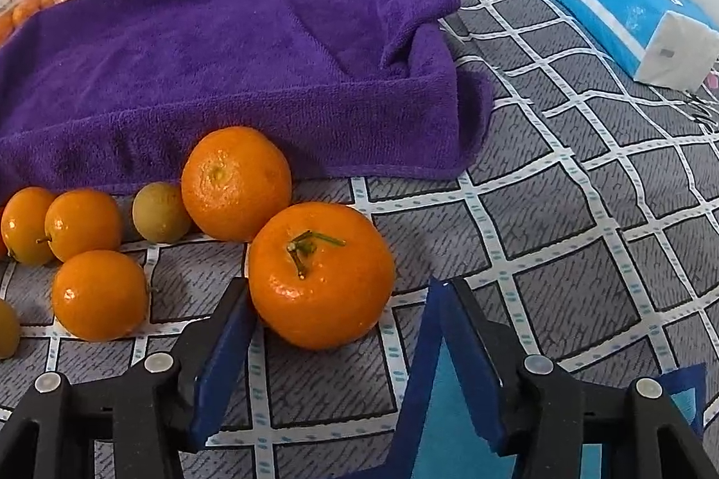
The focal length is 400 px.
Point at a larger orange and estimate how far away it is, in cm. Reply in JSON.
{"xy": [322, 269], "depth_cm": 9.7}
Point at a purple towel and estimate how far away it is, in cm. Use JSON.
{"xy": [322, 49], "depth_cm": 20.2}
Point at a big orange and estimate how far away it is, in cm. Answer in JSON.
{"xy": [97, 295], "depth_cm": 10.3}
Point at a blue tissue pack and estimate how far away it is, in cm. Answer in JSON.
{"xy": [661, 37], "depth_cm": 15.9}
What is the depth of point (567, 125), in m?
0.16
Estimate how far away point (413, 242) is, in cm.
13.6
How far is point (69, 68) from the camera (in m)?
0.23
